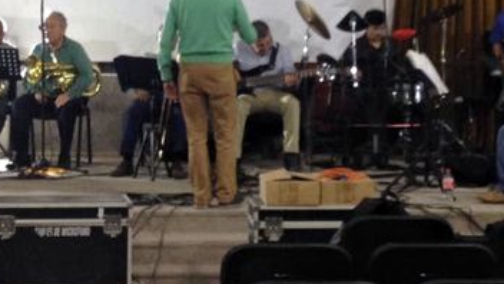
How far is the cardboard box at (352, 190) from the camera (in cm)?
727.0
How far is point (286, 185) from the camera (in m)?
7.18
